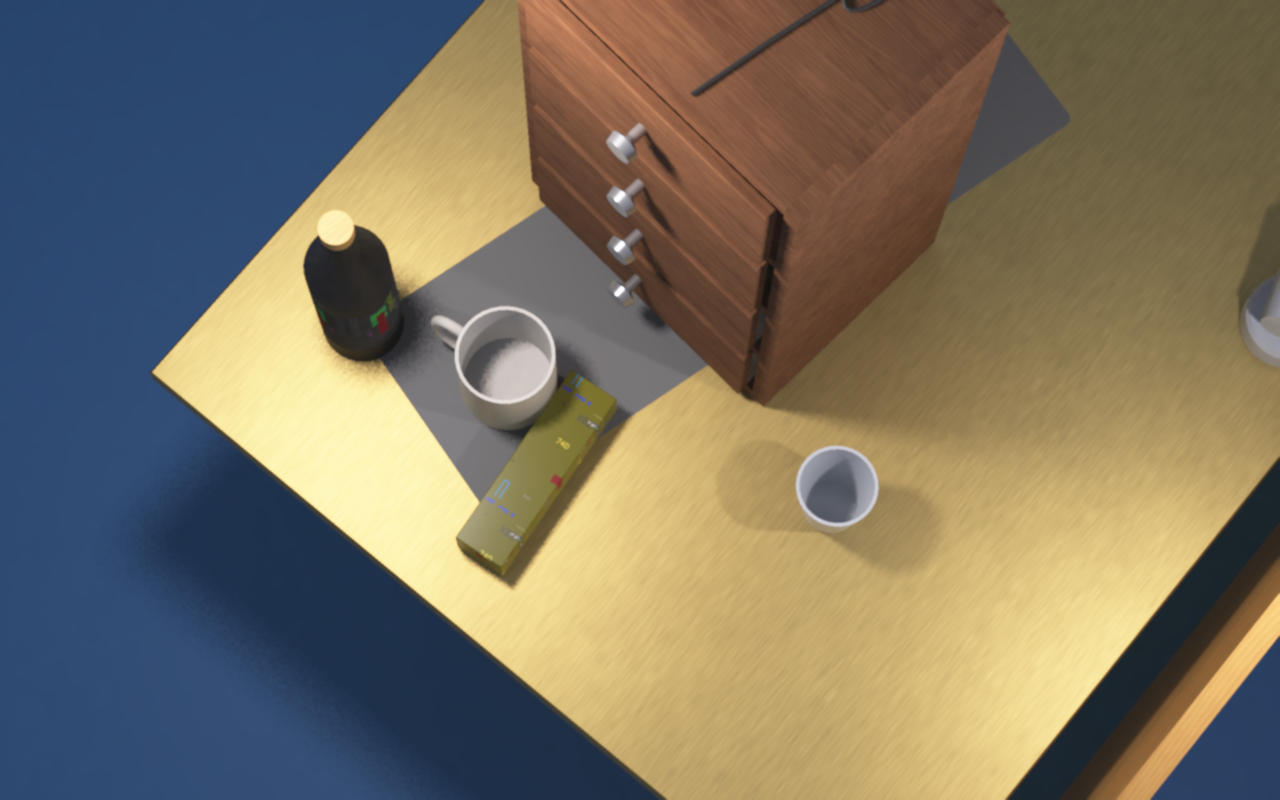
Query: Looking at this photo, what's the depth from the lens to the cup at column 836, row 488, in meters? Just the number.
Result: 2.89
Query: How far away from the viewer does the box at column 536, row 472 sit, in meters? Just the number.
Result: 2.85
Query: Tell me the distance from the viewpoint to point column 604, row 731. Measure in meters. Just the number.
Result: 2.83
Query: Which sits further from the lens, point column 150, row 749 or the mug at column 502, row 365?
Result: point column 150, row 749
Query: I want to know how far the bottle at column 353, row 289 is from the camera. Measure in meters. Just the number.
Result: 2.71
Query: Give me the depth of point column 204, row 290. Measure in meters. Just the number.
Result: 3.56
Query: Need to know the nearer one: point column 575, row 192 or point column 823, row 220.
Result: point column 823, row 220
